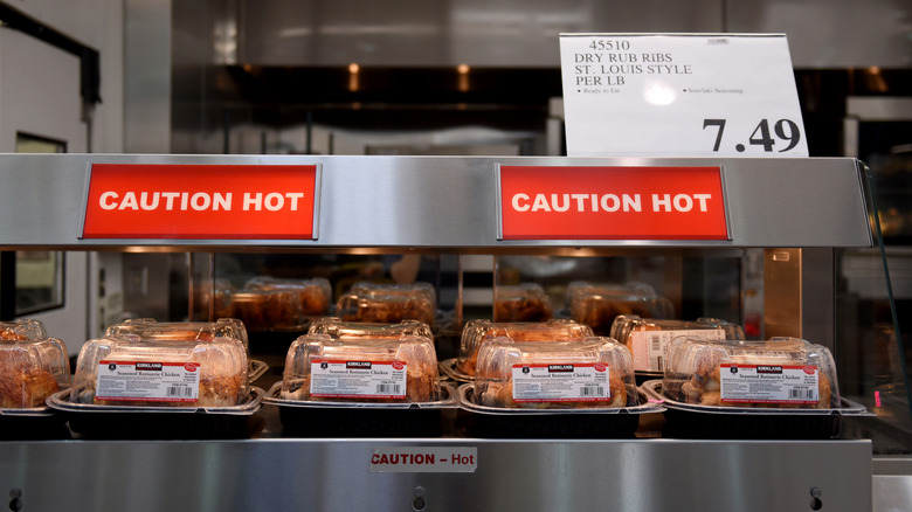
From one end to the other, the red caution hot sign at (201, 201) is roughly 24.2 centimetres.
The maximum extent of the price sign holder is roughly 28.5 centimetres.
